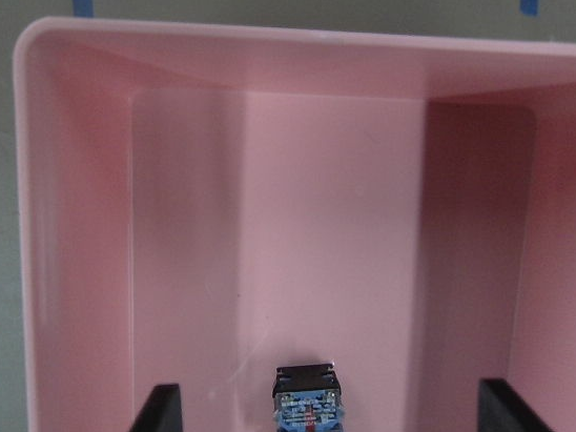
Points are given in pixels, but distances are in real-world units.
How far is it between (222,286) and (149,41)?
0.142 metres

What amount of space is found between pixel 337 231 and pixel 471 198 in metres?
0.076

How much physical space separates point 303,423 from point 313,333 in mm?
47

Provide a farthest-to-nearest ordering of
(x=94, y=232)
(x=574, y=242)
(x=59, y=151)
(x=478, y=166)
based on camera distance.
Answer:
(x=478, y=166) > (x=574, y=242) > (x=94, y=232) > (x=59, y=151)

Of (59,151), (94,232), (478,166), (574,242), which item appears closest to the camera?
(59,151)

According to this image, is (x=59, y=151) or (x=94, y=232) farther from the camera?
(x=94, y=232)

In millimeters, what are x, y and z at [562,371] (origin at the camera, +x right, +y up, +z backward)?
(139, -79, -246)

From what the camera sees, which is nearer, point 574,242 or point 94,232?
point 94,232

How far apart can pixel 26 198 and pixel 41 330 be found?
4.8 centimetres

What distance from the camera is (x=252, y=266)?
10.57 inches

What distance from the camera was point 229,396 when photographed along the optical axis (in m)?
0.277

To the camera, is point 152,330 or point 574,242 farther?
point 152,330

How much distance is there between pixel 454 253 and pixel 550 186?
60 millimetres

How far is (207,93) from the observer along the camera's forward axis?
0.257m

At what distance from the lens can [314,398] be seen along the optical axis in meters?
0.250

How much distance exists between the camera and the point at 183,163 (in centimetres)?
26.0

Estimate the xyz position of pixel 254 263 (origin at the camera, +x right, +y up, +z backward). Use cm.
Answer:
(-1.8, -2.6, -26.8)

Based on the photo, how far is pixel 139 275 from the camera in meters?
0.266

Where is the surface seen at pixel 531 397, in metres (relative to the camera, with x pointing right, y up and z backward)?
(0.135, -0.101, -0.269)

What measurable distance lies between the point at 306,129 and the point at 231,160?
0.043 metres

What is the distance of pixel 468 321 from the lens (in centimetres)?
27.7

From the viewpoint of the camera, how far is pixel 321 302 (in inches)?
10.74

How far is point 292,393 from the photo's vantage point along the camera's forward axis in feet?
0.822
